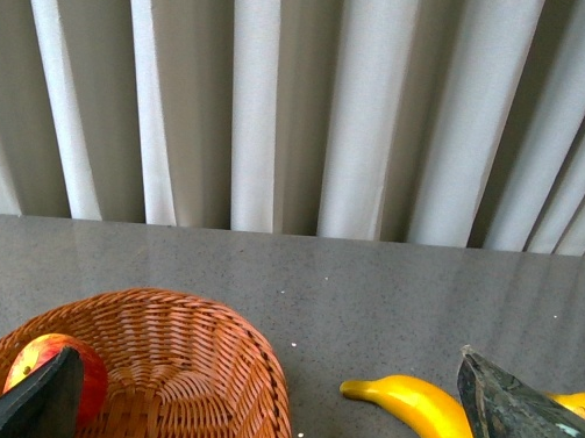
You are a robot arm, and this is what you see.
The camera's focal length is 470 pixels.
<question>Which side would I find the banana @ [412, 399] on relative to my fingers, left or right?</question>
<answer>Right.</answer>
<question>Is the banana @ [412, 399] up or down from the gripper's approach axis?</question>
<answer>Down.</answer>
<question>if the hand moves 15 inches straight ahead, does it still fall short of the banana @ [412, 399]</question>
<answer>No.</answer>
